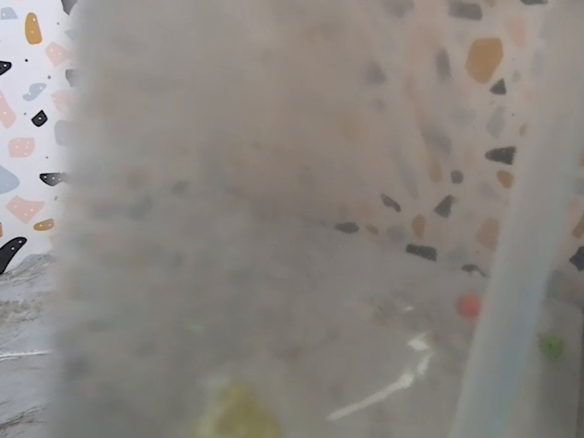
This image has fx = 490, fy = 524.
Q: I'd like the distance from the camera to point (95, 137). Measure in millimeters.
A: 595 millimeters
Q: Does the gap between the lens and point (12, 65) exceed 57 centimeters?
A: yes
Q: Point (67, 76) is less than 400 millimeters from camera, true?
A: no
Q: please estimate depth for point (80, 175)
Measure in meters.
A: 0.607 meters
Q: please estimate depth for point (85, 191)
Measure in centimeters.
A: 60.6 centimeters
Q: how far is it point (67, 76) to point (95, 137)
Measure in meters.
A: 0.217 meters
